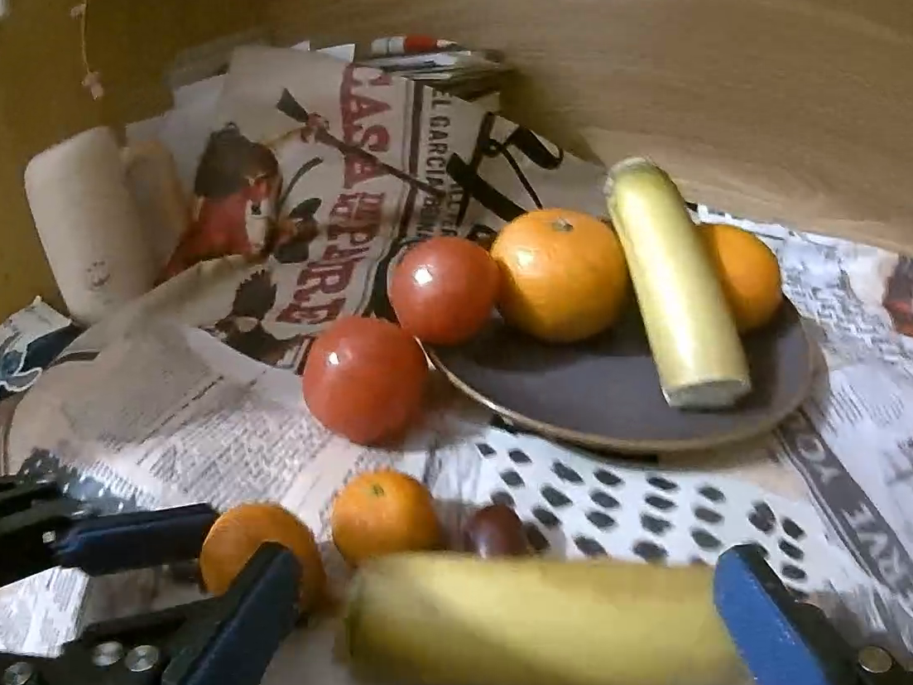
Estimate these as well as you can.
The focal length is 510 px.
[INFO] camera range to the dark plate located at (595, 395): 21.3 centimetres
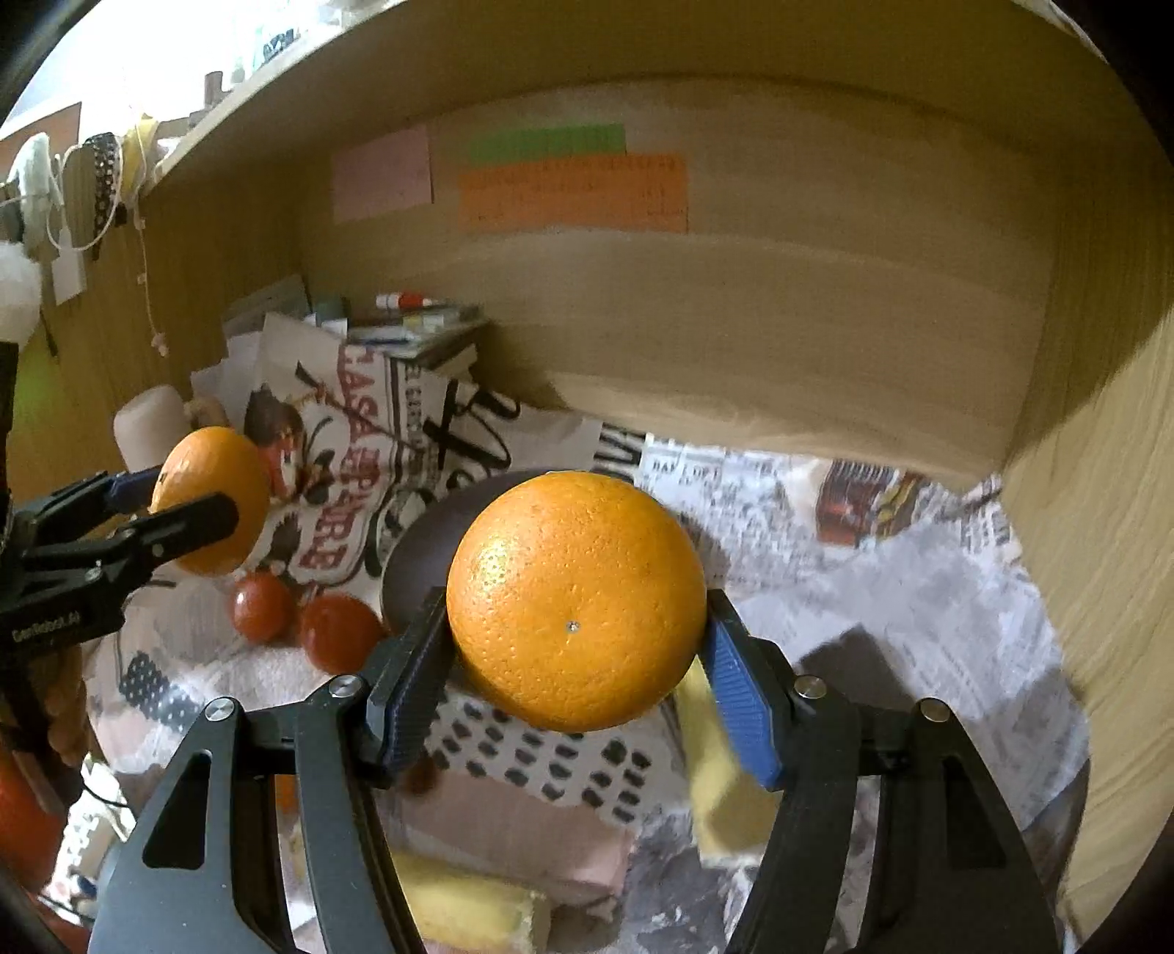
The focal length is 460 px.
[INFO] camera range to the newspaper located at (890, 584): 26.6 centimetres
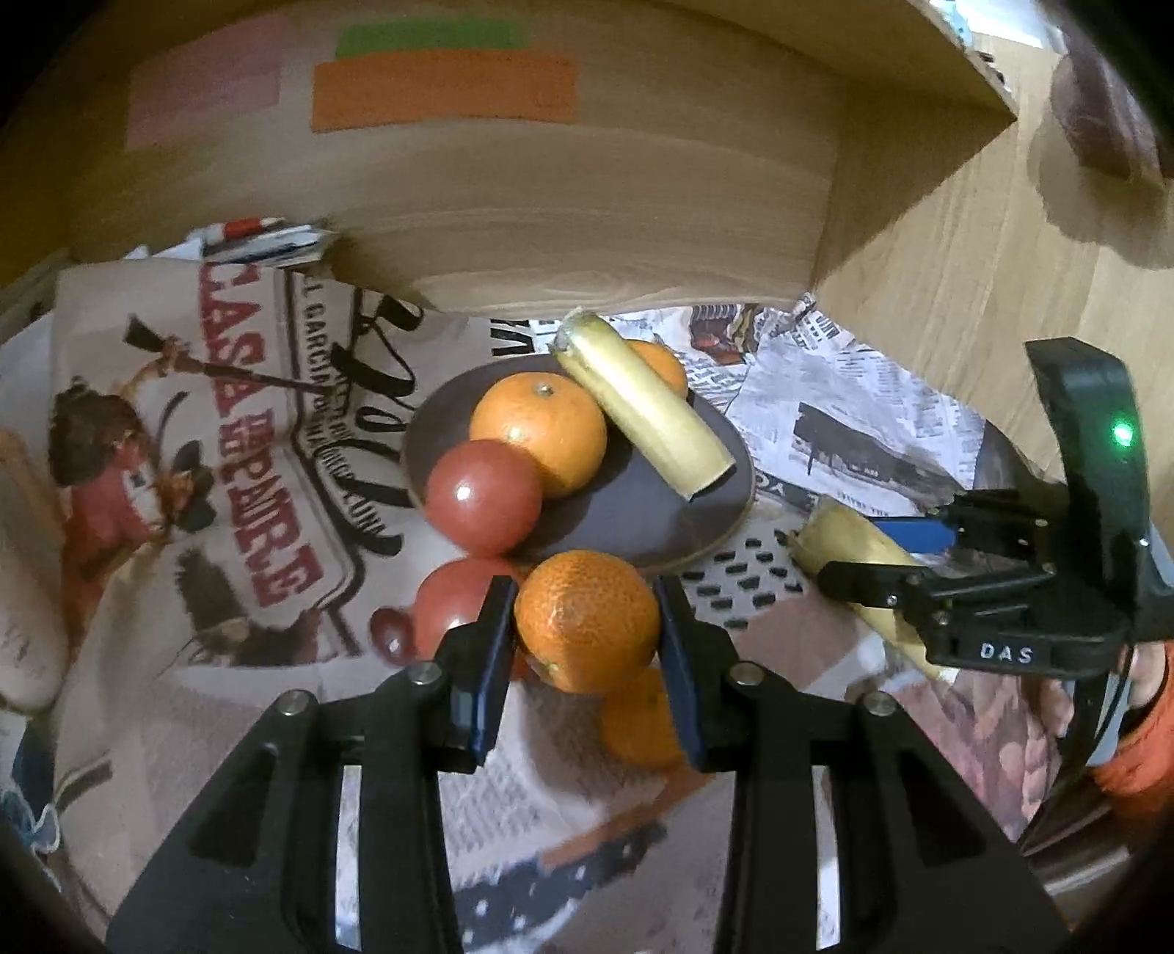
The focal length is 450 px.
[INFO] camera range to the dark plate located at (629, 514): 22.6 centimetres
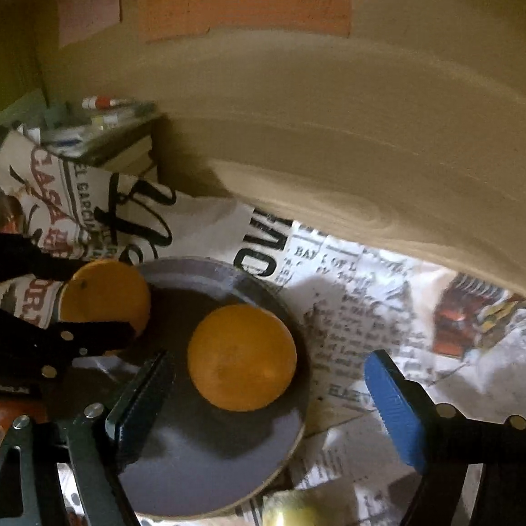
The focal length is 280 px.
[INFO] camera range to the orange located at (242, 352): 14.1 centimetres
